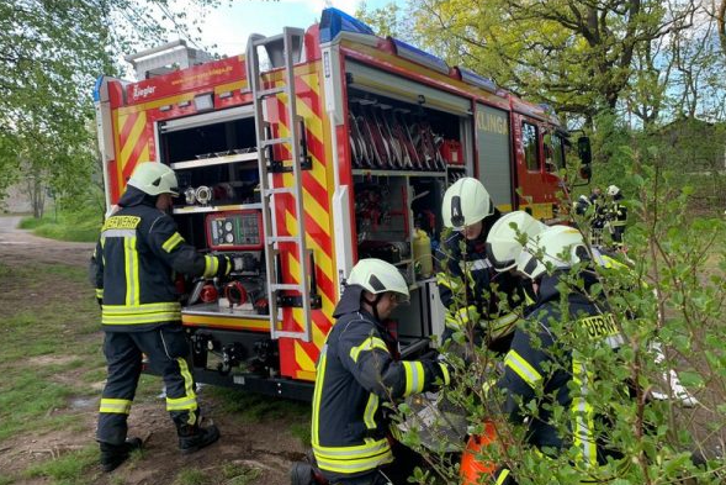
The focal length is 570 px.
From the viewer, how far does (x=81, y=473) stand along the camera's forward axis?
138 inches

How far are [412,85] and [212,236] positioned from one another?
1725 mm

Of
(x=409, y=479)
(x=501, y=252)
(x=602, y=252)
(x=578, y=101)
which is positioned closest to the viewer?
(x=409, y=479)

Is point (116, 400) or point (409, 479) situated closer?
point (409, 479)

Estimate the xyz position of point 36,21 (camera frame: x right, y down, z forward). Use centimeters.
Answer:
(-556, -376, 970)

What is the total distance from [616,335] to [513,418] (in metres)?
0.46

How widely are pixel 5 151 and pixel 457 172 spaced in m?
8.99

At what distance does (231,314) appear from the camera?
3743 millimetres

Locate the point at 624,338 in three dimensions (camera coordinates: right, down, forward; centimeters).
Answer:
(60, 22, 130)

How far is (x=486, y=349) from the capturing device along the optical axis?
1588 mm

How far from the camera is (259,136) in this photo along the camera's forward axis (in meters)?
3.28

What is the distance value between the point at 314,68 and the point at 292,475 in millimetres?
2129

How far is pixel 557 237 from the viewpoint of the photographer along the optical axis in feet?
6.74

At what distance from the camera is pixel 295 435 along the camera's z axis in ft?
12.5

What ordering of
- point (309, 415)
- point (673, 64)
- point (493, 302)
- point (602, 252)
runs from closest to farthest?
point (602, 252) → point (493, 302) → point (309, 415) → point (673, 64)

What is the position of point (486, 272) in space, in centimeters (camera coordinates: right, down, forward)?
(70, 17, 322)

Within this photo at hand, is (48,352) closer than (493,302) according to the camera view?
No

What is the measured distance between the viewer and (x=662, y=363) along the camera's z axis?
48.0 inches

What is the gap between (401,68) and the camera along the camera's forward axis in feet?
12.0

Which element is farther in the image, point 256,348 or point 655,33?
point 655,33

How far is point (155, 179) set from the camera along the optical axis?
3.67 m

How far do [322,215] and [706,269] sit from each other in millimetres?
2074

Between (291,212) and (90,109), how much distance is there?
8.68 meters
